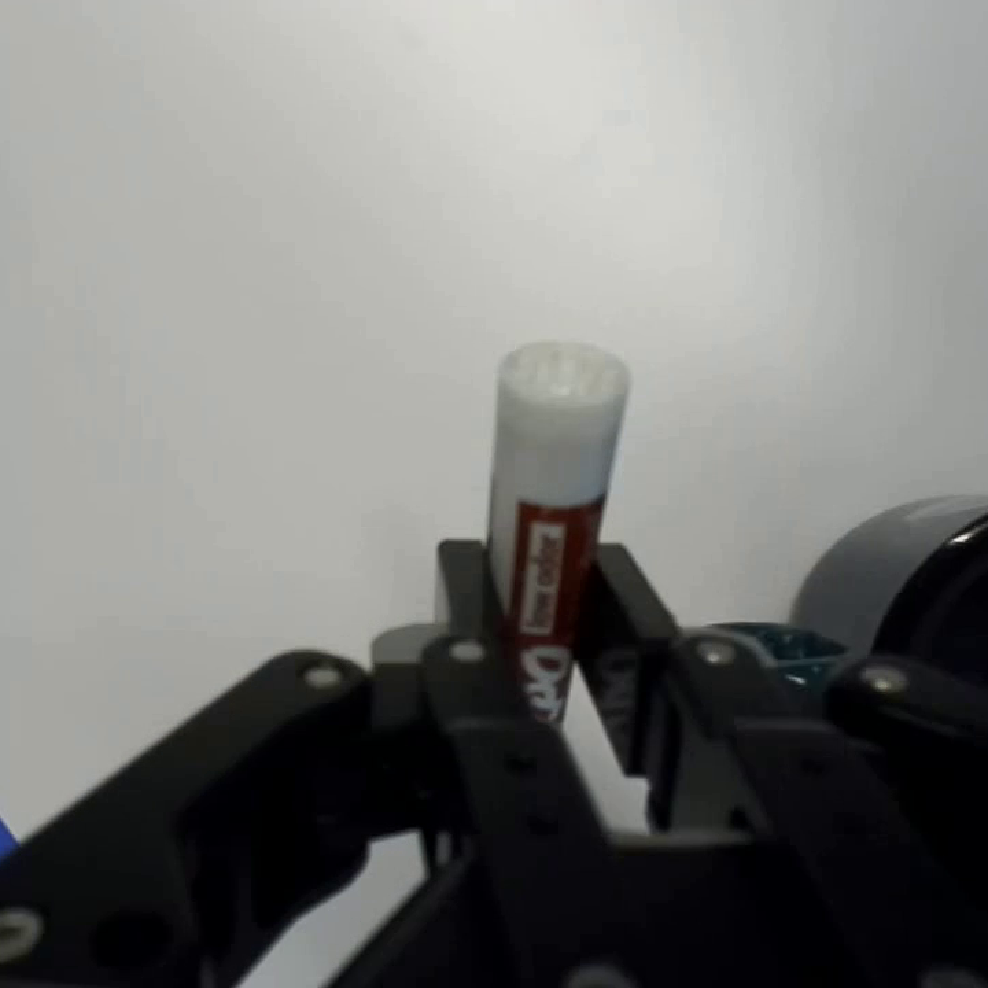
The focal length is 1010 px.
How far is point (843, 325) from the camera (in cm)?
30.1
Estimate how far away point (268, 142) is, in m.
0.333
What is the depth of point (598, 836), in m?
0.088
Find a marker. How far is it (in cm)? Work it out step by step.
Pixel: (561, 379)
Edge pixels: (490, 517), (596, 538)
Size in pixels = sqrt((596 - 490)**2 + (538 - 517)**2) = 108 px
True size ~ 1.6 cm
Depth = focal length * true size / size in pixels = 1010 * 1.6 / 108 = 15.0 cm
